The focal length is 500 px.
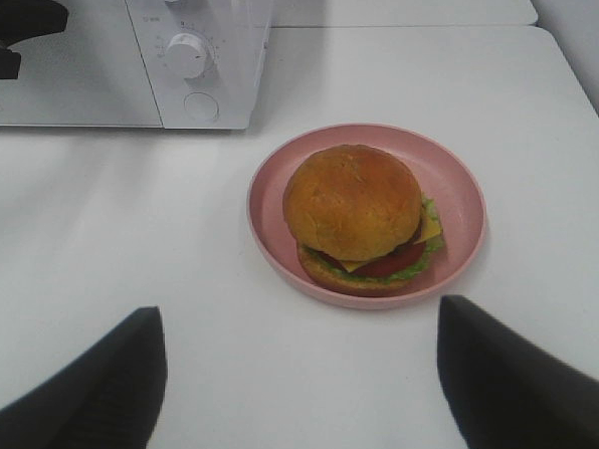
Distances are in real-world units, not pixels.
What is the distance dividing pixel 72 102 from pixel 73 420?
0.506m

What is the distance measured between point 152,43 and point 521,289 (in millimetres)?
387

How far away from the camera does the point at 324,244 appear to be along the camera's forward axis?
36.5cm

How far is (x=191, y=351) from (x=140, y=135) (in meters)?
0.275

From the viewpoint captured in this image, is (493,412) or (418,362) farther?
(418,362)

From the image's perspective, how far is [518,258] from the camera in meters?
0.439

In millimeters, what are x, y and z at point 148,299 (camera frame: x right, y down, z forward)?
(-126, 63, 421)

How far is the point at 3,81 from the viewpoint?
19.63 inches

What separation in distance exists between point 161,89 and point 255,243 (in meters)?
0.185

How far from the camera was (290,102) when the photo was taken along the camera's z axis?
23.16 inches

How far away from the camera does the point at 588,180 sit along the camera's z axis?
0.498 metres

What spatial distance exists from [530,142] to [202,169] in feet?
1.136

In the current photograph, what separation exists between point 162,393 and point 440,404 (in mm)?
289

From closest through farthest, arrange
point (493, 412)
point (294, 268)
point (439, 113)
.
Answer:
point (493, 412), point (294, 268), point (439, 113)

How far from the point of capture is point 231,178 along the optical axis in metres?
0.510

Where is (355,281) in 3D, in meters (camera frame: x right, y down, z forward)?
(0.043, 0.044, 0.389)

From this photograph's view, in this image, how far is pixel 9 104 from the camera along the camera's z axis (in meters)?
0.521

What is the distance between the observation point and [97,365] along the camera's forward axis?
90 millimetres

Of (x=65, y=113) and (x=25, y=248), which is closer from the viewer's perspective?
(x=25, y=248)

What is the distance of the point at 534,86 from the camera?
1.967 ft

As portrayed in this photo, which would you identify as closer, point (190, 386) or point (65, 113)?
point (190, 386)

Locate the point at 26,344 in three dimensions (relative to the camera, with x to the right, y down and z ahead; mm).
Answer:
(-213, 93, 398)

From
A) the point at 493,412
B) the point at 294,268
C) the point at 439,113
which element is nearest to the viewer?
the point at 493,412
